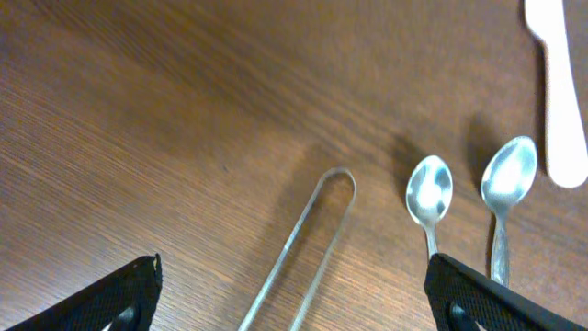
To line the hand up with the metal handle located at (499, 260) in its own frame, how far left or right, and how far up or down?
Right by 4.9 inches, then down by 2.2 inches
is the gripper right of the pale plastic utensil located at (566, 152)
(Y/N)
N
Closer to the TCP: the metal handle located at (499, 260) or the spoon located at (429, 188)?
The spoon
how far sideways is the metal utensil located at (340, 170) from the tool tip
Right by 1.2 inches
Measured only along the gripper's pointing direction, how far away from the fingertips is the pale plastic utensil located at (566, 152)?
Approx. 3.6 inches
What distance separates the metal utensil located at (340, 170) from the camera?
Approx. 7.5 inches
